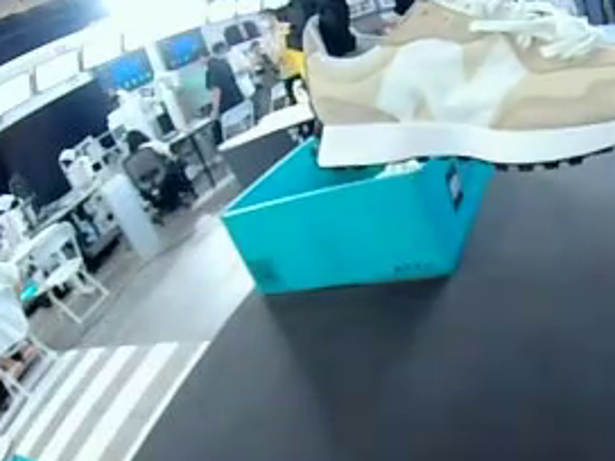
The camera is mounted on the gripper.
Operator: Depth to the raised shoe at (491, 87), please.
Robot: The raised shoe at (491, 87) sits about 27.8 cm away.
Operator: Could you estimate how far point (191, 82) is from the camera?
Robot: 577.7 cm.
Operator: What distance separates point (310, 394) from the camera?
Robot: Depth: 47.2 cm.
Operator: In this picture, how far from the camera is point (71, 258)?
Robot: Looks like 433.1 cm.
